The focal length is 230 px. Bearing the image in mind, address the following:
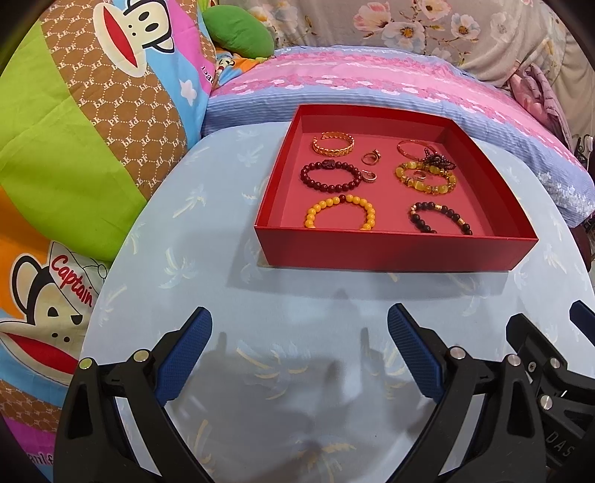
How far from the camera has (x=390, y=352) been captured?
0.451ft

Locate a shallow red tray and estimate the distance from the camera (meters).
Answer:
(394, 253), 0.151 meters

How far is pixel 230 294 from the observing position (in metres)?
0.177

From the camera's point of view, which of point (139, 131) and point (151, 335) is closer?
point (151, 335)

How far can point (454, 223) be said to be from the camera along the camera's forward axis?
0.196 meters

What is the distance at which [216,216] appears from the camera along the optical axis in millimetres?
234

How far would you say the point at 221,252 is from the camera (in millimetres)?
204

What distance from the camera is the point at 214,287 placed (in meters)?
0.182

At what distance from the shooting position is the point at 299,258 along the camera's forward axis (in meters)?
0.172

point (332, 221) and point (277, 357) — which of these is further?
point (332, 221)

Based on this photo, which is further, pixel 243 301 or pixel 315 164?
pixel 315 164

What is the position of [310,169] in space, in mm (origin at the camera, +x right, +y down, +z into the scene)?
(15, -86, 264)

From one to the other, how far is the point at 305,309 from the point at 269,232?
0.206ft

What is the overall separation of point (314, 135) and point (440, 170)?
188 mm

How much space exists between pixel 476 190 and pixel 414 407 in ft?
0.824

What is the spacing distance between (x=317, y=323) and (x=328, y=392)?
0.052 metres

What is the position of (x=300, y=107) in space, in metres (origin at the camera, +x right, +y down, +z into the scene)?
(0.004, -0.194, 0.292)

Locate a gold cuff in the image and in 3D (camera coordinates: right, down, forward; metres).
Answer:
[333, 143], at (0.050, -0.138, 0.299)

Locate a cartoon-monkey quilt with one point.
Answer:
(74, 130)

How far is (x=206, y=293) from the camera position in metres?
0.179
